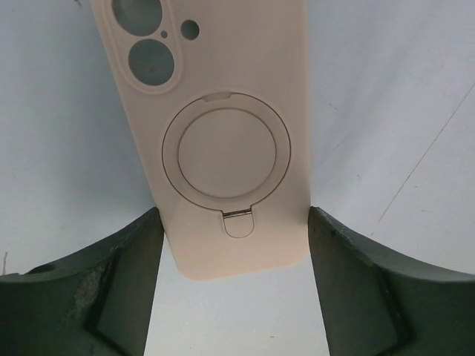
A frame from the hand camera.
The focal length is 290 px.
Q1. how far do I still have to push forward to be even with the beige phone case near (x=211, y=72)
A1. 2.4 cm

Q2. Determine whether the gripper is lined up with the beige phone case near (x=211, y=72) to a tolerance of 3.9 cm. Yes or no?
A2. no

